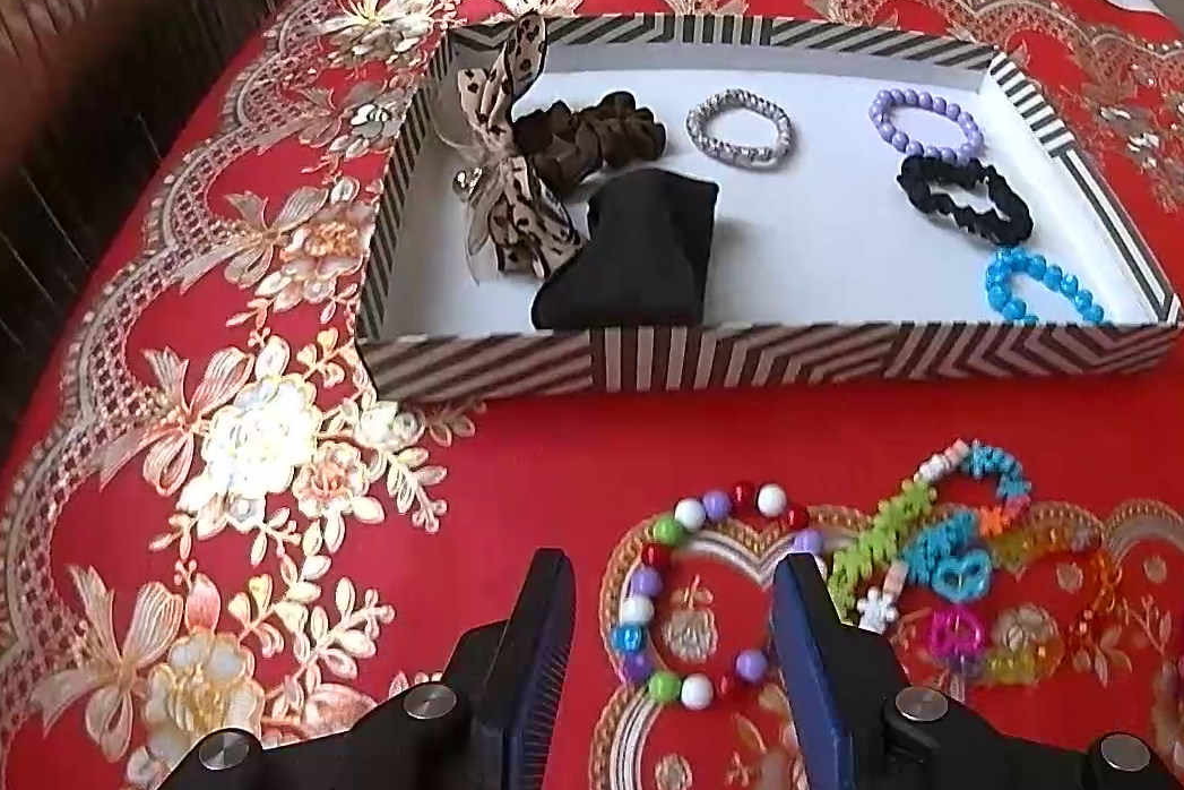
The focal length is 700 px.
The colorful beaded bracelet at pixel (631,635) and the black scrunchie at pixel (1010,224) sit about 24.6 cm from each other.
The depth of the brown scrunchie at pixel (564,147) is 30.3 cm.
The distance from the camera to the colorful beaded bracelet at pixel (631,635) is 19.6 cm.
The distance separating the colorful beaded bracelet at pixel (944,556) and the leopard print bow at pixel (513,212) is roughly 21.0 cm.
